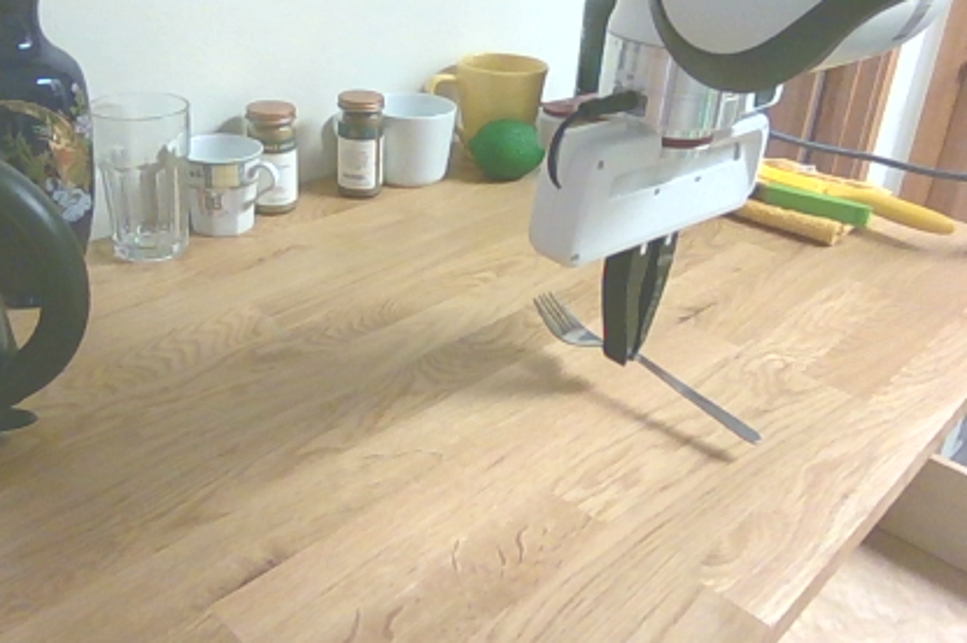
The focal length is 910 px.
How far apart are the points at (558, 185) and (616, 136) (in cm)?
4.3
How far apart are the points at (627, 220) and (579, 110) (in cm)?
8.3
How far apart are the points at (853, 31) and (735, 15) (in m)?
0.053
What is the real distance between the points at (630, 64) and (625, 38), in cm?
1.8
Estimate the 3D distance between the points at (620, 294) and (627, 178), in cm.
9.9
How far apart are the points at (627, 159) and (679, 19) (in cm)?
13.2
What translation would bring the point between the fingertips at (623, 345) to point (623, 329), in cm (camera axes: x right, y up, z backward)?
-0.4, 1.3, 2.0
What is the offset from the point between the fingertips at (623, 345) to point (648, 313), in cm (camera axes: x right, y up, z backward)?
1.4, 2.4, 1.6
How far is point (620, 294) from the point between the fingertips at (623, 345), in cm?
5.0
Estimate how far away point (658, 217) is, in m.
0.574
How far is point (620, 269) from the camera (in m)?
0.598
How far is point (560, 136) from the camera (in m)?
0.507
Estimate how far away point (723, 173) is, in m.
0.607
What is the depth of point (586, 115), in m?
0.511
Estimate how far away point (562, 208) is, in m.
0.521
